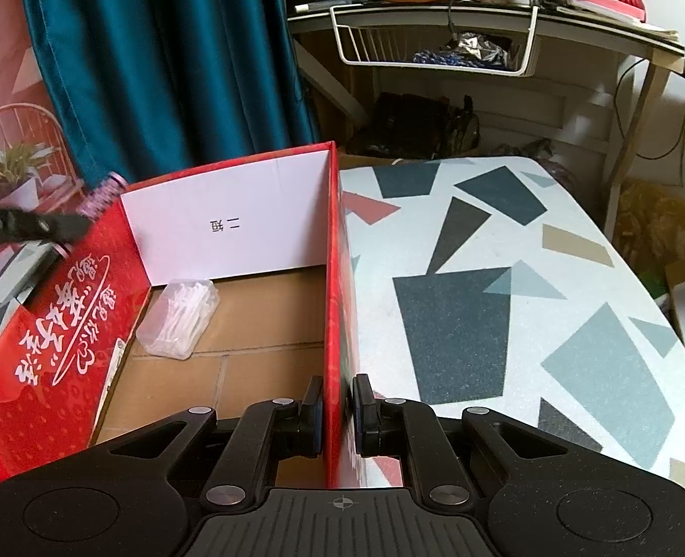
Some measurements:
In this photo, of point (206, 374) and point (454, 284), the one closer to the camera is point (206, 374).
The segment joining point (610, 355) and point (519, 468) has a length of 27.0 cm.
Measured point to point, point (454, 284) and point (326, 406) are 25.4 cm apart.
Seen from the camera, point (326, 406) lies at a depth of 11.0 cm.
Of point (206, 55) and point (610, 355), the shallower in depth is point (610, 355).
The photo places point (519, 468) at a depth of 5.9 cm.
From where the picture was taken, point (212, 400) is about 26.7 cm away.
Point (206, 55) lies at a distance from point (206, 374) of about 46.1 cm.
